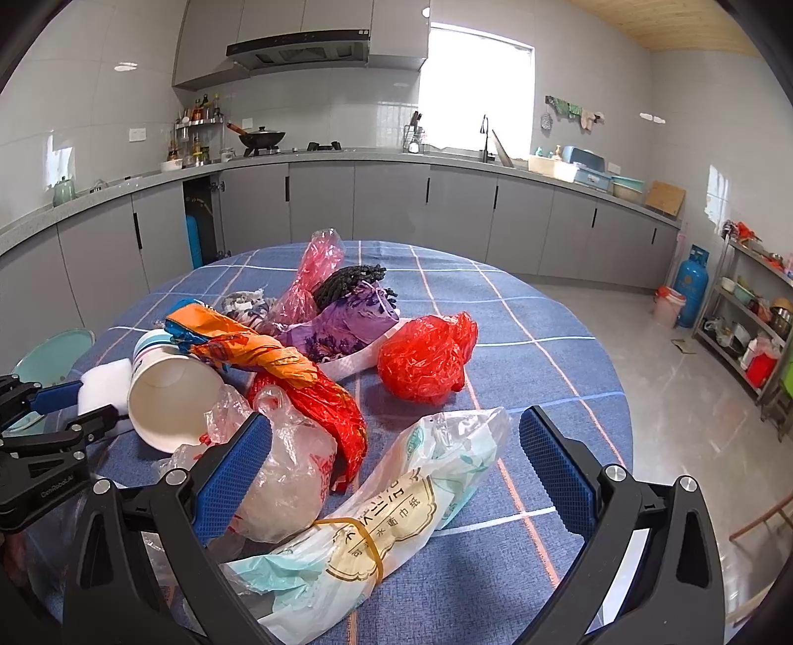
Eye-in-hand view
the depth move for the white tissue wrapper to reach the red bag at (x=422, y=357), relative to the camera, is farther
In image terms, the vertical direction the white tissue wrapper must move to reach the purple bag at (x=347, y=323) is up.
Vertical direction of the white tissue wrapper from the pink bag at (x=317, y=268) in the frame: down
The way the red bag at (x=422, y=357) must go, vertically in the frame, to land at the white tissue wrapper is down.
